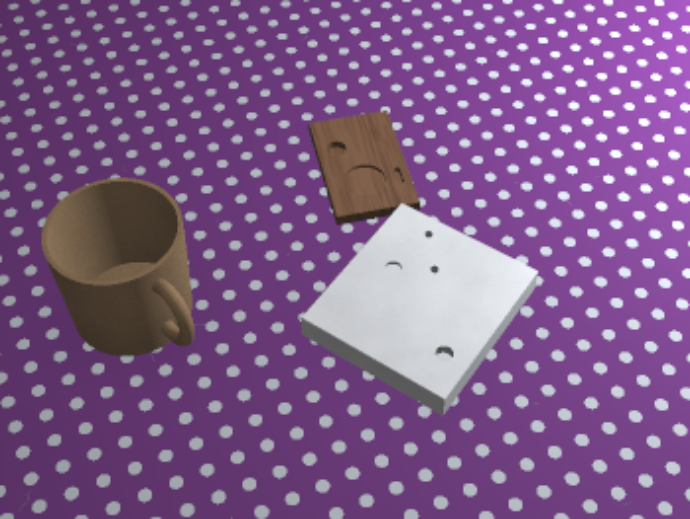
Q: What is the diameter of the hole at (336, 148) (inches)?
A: 0.6
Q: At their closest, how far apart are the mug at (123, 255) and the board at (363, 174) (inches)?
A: 4.8
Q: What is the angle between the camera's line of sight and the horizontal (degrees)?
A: 51
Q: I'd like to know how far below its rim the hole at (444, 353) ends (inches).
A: 0.3
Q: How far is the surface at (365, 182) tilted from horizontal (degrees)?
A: 1
